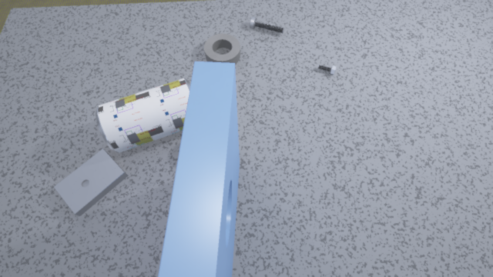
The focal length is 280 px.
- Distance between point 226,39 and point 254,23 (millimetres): 64
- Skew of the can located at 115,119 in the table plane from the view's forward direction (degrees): 67
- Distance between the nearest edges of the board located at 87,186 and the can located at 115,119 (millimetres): 10
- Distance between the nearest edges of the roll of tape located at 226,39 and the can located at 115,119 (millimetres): 67
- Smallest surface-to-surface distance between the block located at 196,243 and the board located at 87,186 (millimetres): 118
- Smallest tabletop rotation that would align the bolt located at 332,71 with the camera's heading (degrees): 72
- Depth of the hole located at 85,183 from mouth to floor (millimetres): 4
